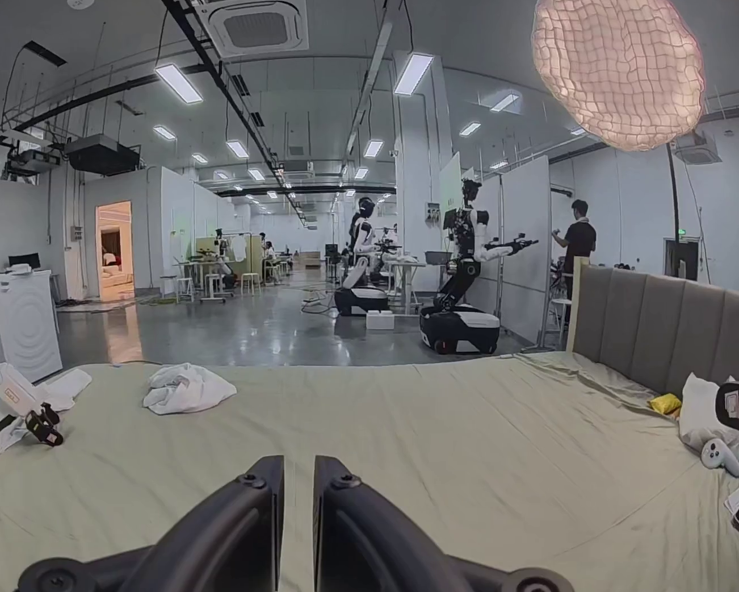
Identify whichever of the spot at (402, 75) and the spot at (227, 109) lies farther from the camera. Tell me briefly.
The spot at (227, 109) lies farther out.
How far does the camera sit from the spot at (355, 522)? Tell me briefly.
Around 0.07 metres.
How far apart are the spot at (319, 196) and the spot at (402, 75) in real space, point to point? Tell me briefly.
Close to 3.56 metres.
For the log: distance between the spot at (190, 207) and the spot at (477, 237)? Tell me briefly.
Around 6.51 metres, point to point.
